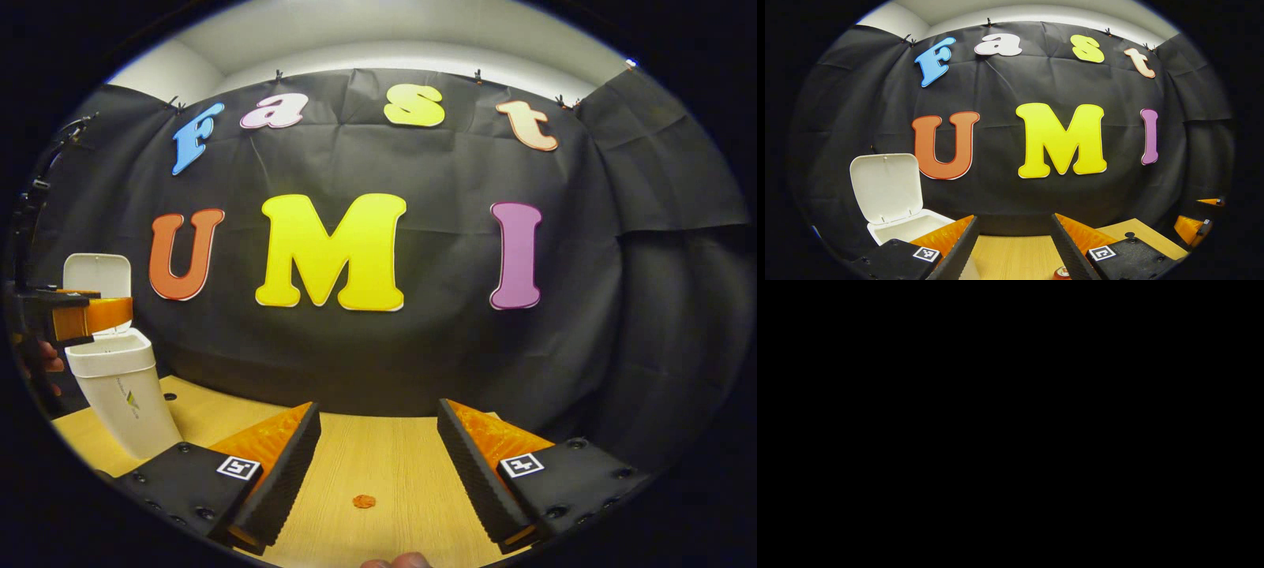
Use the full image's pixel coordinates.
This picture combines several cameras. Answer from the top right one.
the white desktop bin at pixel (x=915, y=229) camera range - 0.273 meters
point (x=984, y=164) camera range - 0.530 meters
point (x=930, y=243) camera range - 0.069 meters
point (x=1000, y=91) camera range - 0.569 meters
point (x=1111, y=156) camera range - 0.489 meters
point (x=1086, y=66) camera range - 0.571 meters
